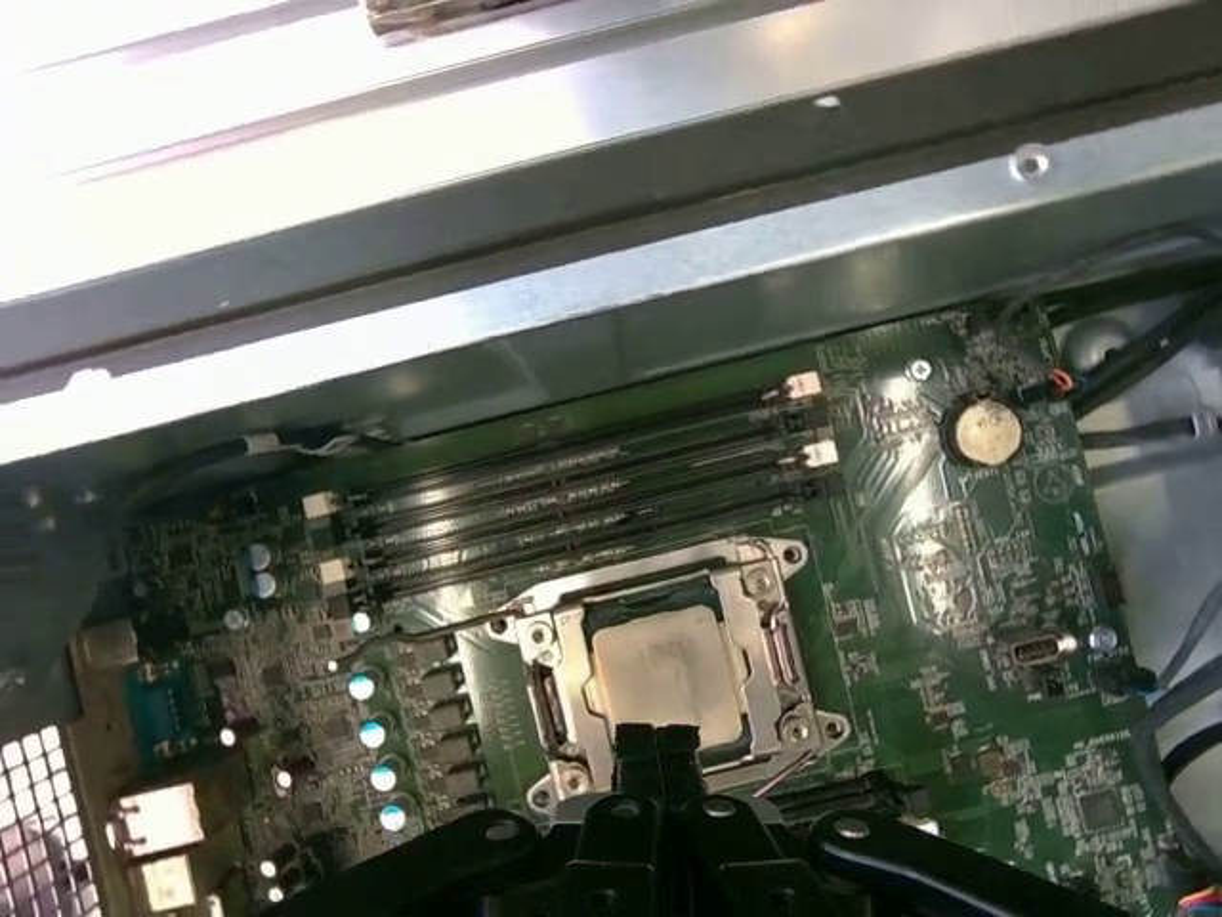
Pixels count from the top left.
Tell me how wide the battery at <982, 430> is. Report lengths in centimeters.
About 2.4 centimeters
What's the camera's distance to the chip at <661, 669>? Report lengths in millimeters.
About 228 millimeters
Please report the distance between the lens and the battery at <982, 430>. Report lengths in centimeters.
About 22.9 centimeters
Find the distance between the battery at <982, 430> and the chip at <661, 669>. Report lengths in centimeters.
About 12.1 centimeters
